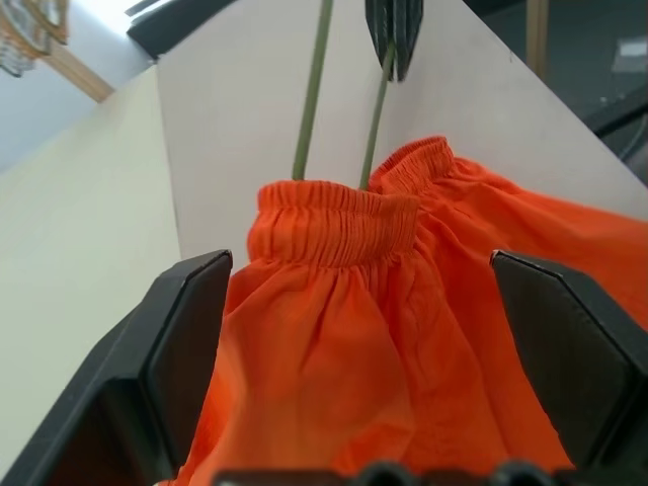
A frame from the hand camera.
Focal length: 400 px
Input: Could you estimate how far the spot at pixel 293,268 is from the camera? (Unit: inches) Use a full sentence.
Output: The distance from the camera to the spot at pixel 293,268 is 5.4 inches.
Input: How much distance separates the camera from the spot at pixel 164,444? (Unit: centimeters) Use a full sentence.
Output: The range from the camera to the spot at pixel 164,444 is 6.6 centimeters.
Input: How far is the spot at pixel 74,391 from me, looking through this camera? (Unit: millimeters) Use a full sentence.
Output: The distance from the camera to the spot at pixel 74,391 is 59 millimeters.
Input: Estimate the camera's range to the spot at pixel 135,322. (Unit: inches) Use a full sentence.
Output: The estimated depth of the spot at pixel 135,322 from the camera is 2.6 inches.
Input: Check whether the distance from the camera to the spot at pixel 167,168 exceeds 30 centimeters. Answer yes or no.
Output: yes
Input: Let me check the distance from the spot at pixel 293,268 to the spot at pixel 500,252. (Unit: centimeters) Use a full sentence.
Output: distance from the spot at pixel 293,268 to the spot at pixel 500,252 is roughly 6.6 centimeters
